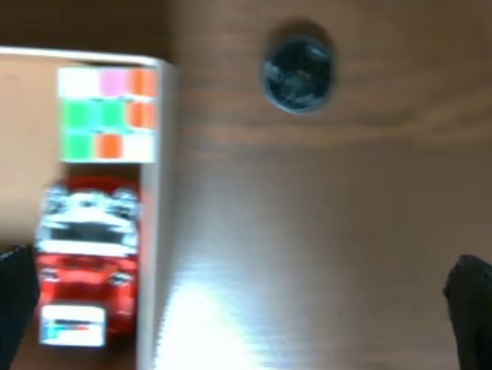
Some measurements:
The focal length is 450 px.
What's the range from the camera to the car @ (88, 262)? Answer in mm. Use a full sentence. In camera coordinates, the car @ (88, 262) has a depth of 261 mm.
If the gripper moves 260 mm in the direction it points, is it still short of the cube @ (107, 112), or not? True or false? false
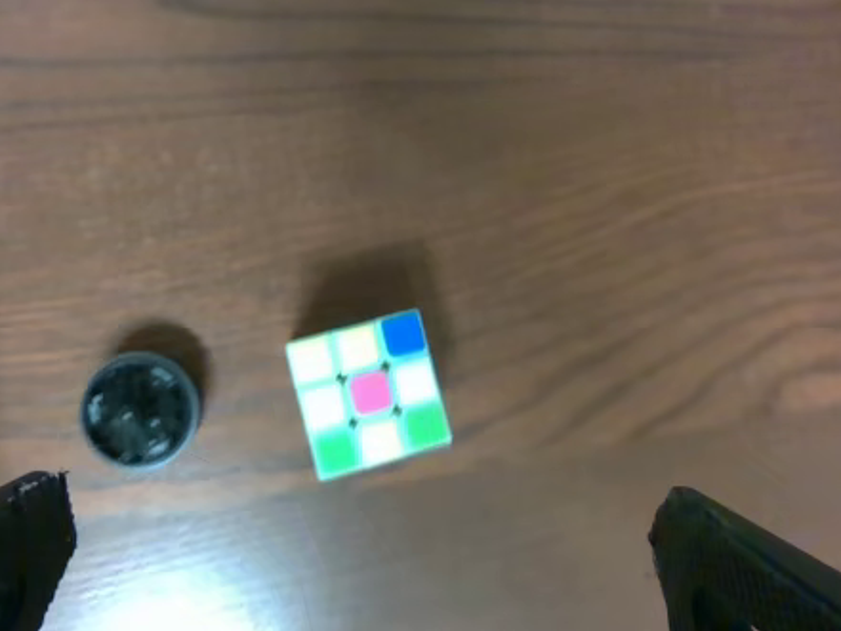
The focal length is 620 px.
What's the range from the camera to the black cap? Answer in mm. Use a full sentence. In camera coordinates, the black cap has a depth of 273 mm.
If the gripper moves 300 mm in the direction it points, is it still short of the colour cube, or not? True or false? false
